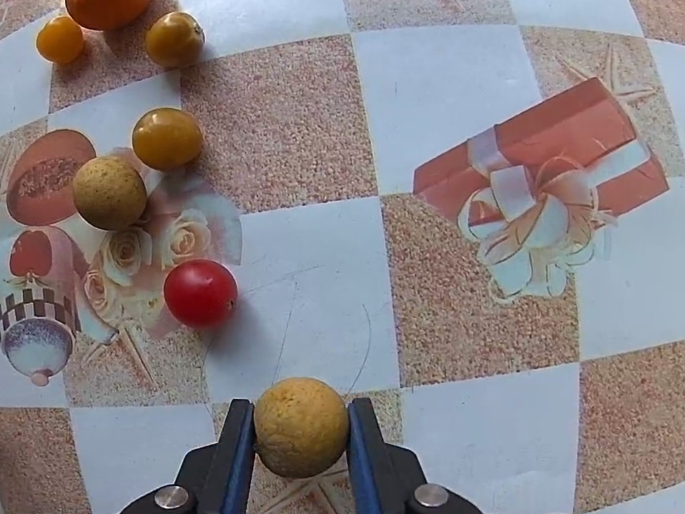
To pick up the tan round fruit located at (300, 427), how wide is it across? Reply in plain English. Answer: The tan round fruit located at (300, 427): about 24 millimetres.
